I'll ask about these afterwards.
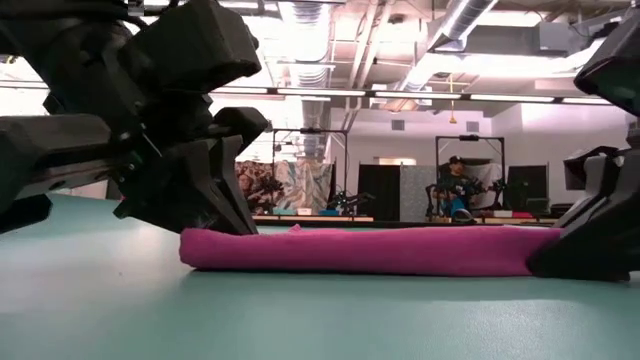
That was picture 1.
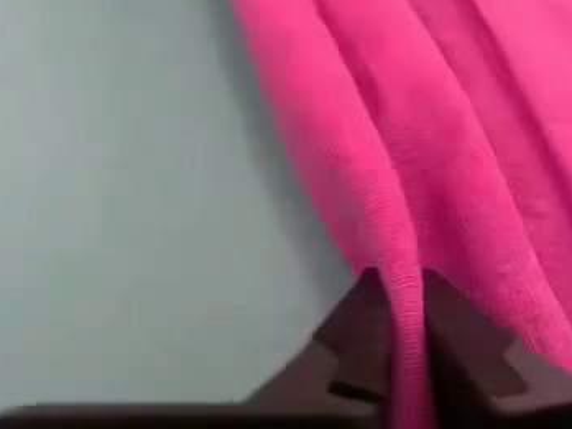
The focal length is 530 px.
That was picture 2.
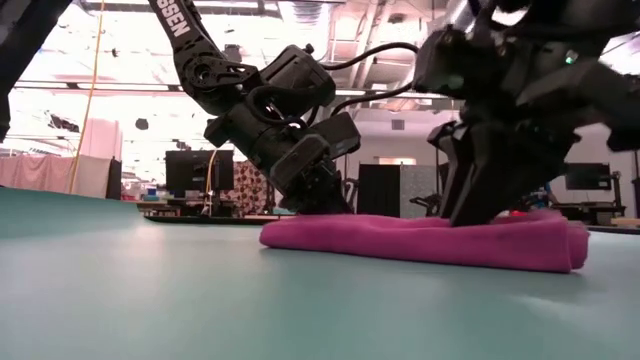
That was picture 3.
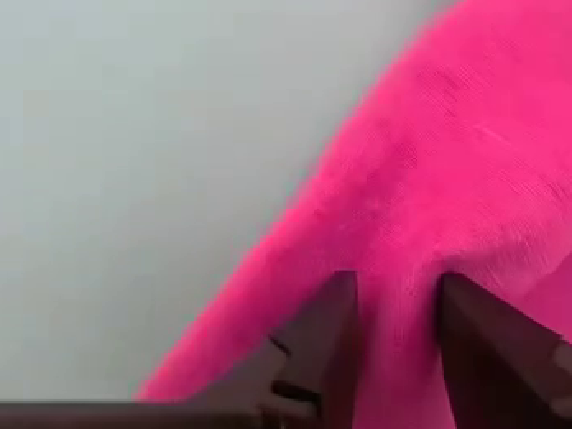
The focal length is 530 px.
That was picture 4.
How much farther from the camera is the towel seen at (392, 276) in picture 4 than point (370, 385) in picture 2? 4.3cm
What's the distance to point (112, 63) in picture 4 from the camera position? 13.8cm
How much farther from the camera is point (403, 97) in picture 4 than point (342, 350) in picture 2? 4.3cm
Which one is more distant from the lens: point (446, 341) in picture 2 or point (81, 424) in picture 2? point (446, 341) in picture 2
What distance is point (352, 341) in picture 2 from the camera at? 7.2cm
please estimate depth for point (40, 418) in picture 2 3.6cm
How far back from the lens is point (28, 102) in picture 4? 13.8cm
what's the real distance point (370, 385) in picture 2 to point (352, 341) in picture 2 1.1cm
